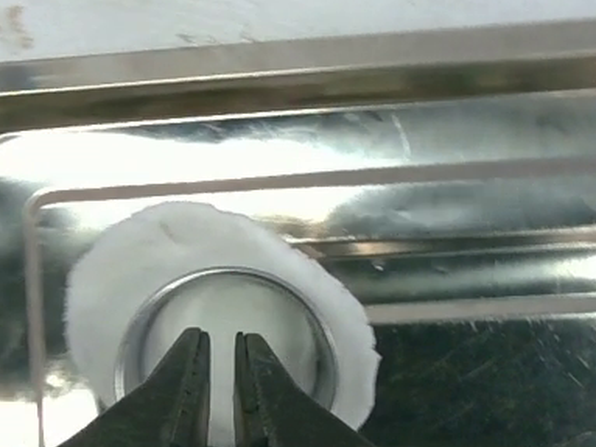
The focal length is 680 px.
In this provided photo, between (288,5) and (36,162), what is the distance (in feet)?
0.324

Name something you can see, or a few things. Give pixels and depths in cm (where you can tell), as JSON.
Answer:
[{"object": "dumpling wrapper", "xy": [114, 274], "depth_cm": 21.4}, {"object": "steel tray", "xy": [511, 41], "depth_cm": 22.7}, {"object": "metal ring", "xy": [326, 344]}]

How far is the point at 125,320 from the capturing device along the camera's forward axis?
0.213m

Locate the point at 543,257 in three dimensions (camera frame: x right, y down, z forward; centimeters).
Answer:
(7.8, 1.1, 22.3)

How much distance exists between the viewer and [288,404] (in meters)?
0.097

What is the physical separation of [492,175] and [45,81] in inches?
5.90

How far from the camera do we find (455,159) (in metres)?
0.225

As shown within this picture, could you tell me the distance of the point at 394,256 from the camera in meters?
0.222

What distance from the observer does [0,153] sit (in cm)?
22.1

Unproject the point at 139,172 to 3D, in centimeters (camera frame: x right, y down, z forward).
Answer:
(-5.3, -1.7, 22.2)

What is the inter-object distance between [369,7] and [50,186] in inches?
4.75

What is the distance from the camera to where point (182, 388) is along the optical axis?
0.336 feet

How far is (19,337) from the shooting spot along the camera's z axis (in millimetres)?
218

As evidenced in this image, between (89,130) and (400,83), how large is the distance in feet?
0.339

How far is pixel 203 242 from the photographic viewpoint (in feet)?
0.708
